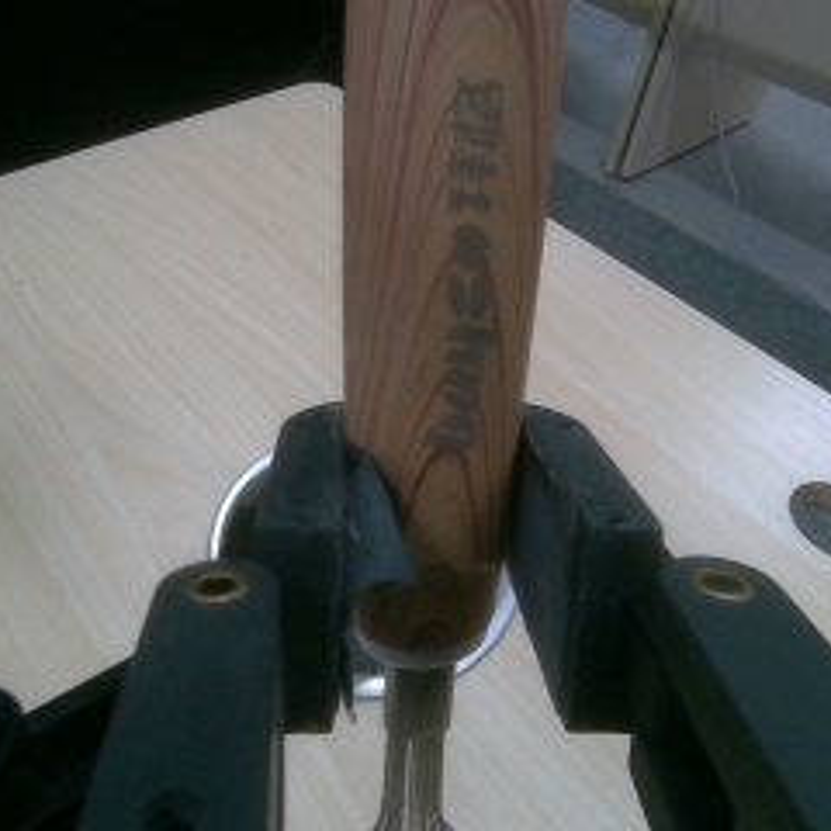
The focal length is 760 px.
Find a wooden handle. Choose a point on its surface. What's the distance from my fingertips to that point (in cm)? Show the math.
Where the fingertips would meet: pixel (418, 459), depth ≈ 11.2 cm
Wooden handle: pixel (455, 60), depth ≈ 7.5 cm
Ahead = object depth - fingertip depth = 7.5 - 11.2 = -3.7 cm
Right of the fingertips ≈ 0.1 cm
Down from the fingertips ≈ -4.2 cm
Straight-line distance = √(ahead² + right² + down²) = √((-3.7)² + 0.1² + (-4.2)²) = 5.6 cm
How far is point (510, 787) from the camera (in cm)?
29.1
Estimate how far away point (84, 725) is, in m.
0.066
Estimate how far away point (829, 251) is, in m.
1.551
